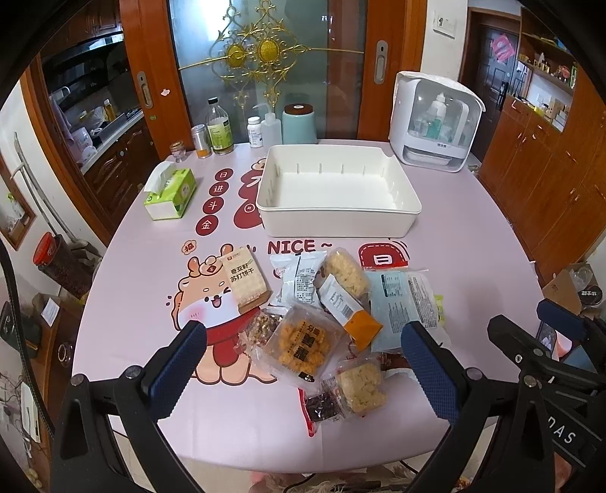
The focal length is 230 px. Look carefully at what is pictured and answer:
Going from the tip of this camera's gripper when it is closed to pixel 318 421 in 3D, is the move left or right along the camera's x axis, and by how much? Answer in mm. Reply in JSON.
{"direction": "right", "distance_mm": 23}

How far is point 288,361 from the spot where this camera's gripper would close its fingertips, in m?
0.188

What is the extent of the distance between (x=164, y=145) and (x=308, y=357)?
90.2 cm

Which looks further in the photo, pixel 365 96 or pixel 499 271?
pixel 365 96

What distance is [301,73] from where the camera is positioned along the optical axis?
1.892 ft

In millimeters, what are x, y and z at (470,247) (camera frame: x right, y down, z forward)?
(407, -24, 452)

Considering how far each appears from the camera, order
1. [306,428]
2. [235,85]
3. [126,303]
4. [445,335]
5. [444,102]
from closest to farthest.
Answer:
[306,428] → [445,335] → [126,303] → [444,102] → [235,85]

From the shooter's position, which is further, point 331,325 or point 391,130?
point 391,130

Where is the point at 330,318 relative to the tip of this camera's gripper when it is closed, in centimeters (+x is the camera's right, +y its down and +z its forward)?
(4.5, 5.8, 21.2)

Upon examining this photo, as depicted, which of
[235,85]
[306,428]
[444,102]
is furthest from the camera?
[235,85]

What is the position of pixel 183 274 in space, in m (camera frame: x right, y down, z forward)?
(-0.236, 0.035, 0.424)

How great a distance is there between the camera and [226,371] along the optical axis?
319 millimetres

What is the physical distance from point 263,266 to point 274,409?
0.254 meters

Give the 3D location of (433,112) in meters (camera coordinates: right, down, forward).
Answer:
(0.385, -0.422, 0.501)

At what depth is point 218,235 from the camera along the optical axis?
1.579 ft

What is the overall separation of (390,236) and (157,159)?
197.3 centimetres

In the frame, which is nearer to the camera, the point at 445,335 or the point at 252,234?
the point at 445,335

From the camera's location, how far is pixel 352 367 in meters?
0.298

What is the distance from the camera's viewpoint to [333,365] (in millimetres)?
321

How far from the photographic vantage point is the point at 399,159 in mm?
661

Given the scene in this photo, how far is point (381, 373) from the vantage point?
29.5cm

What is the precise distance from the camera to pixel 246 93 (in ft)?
2.068

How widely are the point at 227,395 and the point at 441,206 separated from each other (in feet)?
2.103

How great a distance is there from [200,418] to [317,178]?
58.9 cm

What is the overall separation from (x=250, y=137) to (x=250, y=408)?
735mm

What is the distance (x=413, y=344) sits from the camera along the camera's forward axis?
0.313 ft

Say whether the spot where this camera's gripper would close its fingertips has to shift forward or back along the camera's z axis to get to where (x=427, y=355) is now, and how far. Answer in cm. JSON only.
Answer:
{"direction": "back", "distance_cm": 5.0}
